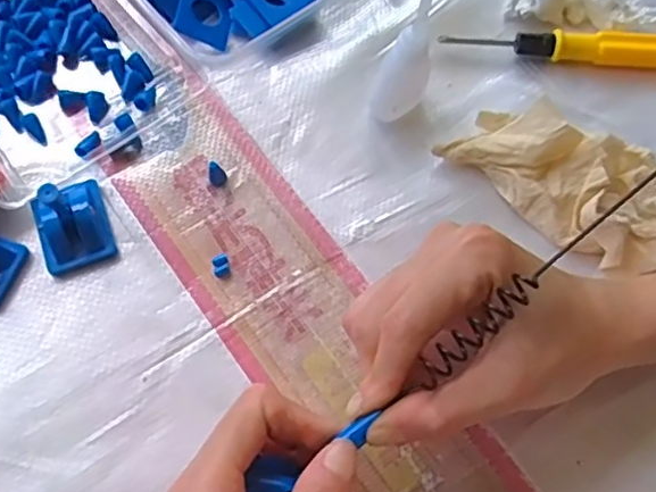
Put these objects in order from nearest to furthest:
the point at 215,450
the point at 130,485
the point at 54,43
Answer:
the point at 215,450, the point at 130,485, the point at 54,43

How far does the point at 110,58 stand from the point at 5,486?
226mm

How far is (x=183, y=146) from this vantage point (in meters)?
0.373

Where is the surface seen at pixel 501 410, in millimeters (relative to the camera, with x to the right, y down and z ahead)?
(67, 63, 267)

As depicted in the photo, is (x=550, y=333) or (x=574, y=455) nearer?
(x=550, y=333)

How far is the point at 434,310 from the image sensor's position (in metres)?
0.263

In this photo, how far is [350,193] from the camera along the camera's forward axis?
0.368 m

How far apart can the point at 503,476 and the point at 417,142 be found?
0.578ft

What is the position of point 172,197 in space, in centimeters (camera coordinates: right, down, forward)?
(-8.1, -2.6, 36.1)

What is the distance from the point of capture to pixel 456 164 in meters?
0.368

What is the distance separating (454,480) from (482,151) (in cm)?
16.3

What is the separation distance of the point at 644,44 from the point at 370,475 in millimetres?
282

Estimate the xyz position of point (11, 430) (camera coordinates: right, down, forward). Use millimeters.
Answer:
(-141, 82, 314)

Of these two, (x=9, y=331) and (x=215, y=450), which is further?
(x=9, y=331)

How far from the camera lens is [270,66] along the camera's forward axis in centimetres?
39.4

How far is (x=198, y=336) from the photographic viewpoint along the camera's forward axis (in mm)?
336

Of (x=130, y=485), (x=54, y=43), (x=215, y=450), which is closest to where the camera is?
(x=215, y=450)

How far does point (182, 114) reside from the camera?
14.96 inches

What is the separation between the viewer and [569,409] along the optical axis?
32.2 centimetres

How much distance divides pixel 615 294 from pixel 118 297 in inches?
9.13

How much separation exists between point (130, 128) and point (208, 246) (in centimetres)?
8.1

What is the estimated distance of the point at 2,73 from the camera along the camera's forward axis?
0.378 metres
